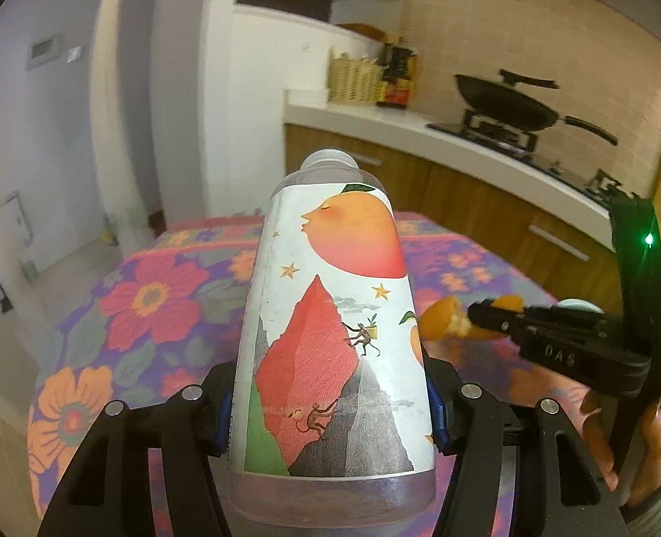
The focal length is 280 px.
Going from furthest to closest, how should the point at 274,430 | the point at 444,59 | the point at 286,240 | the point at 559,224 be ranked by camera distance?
1. the point at 444,59
2. the point at 559,224
3. the point at 286,240
4. the point at 274,430

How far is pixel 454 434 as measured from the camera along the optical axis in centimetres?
6.4

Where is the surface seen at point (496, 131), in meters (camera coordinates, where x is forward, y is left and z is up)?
(0.590, -0.441, 0.365)

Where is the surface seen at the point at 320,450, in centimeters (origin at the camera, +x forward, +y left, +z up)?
(6.2, 0.3, -4.7)

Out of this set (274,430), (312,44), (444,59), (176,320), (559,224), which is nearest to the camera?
(274,430)

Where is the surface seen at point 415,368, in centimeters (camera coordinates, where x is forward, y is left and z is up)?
(8.0, -2.6, -3.0)

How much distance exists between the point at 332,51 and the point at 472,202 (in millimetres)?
590

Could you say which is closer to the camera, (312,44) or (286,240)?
(286,240)

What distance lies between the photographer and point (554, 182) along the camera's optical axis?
38.9 cm

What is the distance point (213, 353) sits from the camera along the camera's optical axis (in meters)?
0.21

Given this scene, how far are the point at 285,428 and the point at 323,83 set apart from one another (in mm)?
853

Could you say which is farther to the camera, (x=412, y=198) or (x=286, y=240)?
(x=412, y=198)

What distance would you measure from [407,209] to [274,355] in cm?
56.7

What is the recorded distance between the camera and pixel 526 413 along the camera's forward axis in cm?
6.5

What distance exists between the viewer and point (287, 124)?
0.66m

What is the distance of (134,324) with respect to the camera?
8.45 inches

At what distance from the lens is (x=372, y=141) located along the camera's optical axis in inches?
21.98

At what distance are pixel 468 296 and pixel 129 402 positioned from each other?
1.101 ft

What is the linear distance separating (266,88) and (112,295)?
0.57 m

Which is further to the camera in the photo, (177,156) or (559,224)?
(177,156)

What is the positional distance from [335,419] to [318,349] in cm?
2.1

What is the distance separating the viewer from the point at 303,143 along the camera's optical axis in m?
0.67

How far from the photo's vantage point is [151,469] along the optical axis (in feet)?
0.40
